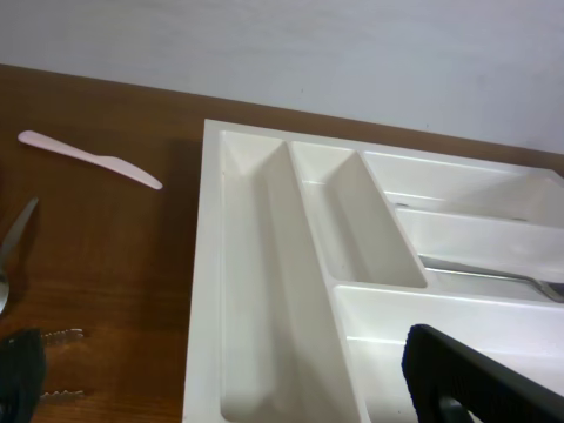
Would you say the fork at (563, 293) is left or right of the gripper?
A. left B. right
B. right
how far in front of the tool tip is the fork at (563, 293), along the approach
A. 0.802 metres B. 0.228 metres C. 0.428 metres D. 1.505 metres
B. 0.228 metres
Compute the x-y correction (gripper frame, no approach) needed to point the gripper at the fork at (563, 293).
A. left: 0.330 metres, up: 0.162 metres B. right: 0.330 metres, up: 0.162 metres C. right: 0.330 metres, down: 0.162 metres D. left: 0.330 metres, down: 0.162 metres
C. right: 0.330 metres, down: 0.162 metres
